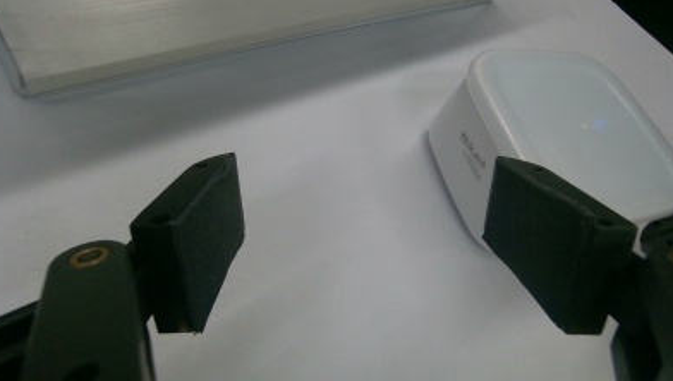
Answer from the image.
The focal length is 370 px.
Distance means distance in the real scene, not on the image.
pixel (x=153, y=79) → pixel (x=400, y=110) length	156 millimeters
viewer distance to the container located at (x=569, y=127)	201 millimeters
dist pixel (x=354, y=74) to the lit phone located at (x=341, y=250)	not visible
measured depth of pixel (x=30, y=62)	177 millimeters
